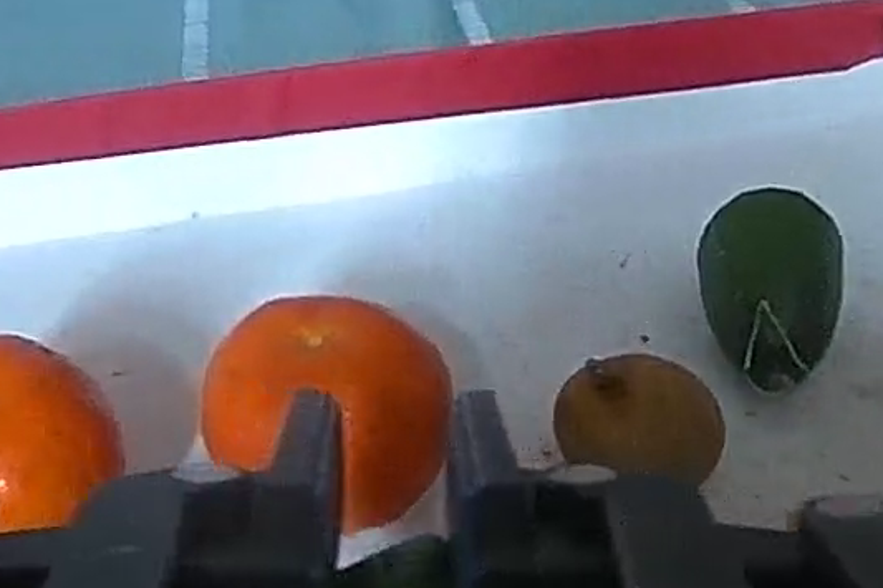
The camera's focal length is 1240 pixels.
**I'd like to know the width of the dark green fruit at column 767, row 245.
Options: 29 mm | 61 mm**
29 mm

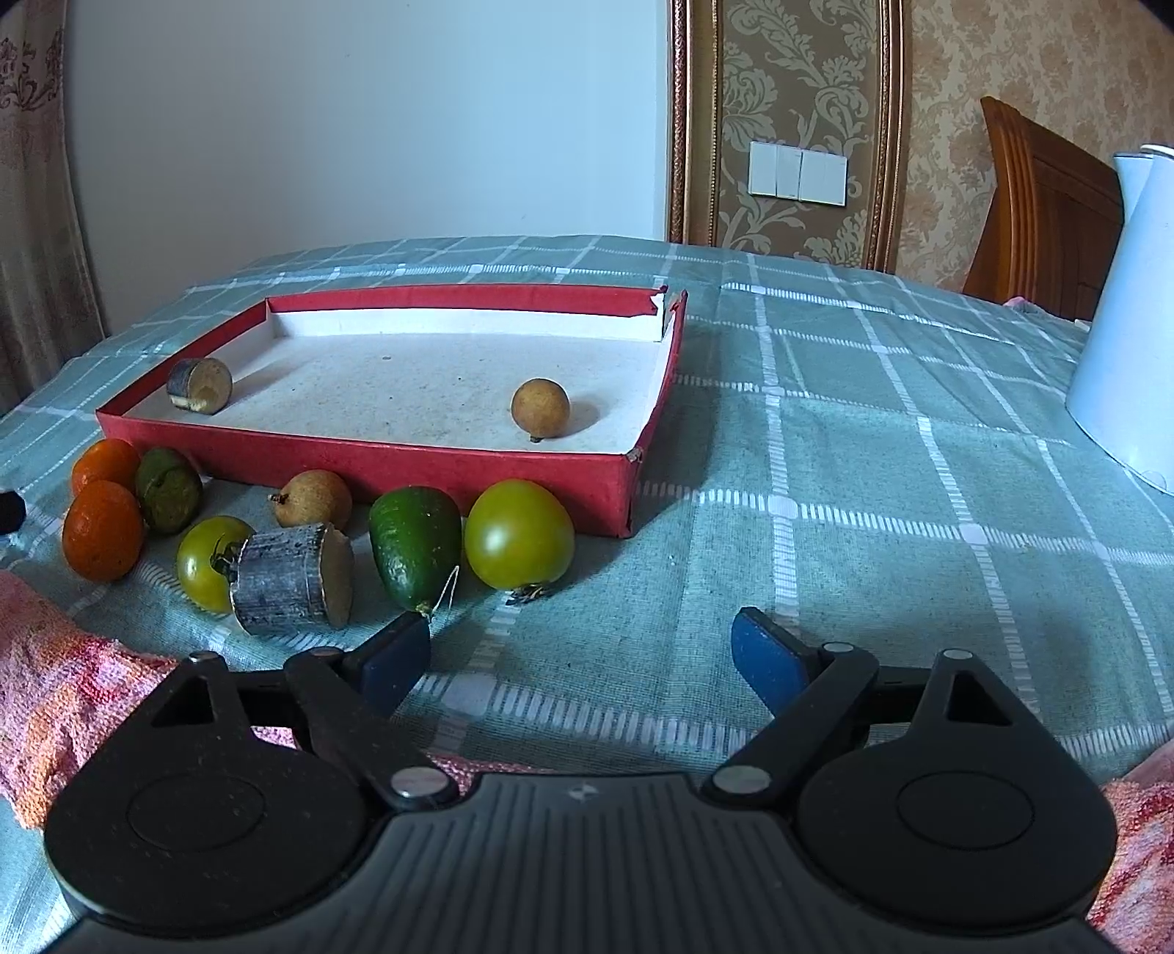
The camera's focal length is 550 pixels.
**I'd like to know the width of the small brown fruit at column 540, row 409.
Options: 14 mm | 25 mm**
25 mm

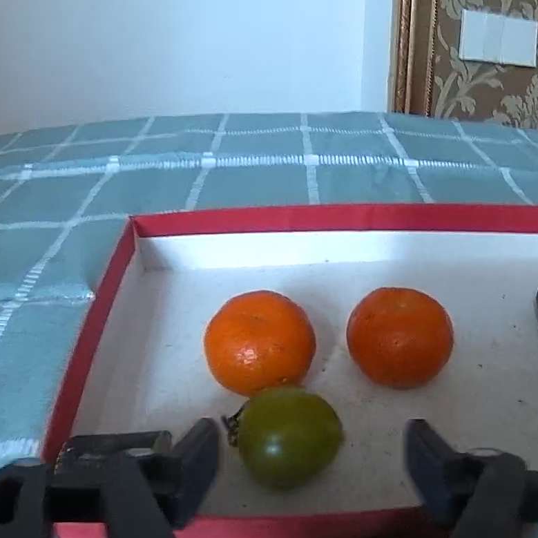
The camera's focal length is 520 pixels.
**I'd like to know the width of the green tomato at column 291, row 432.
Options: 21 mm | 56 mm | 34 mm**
34 mm

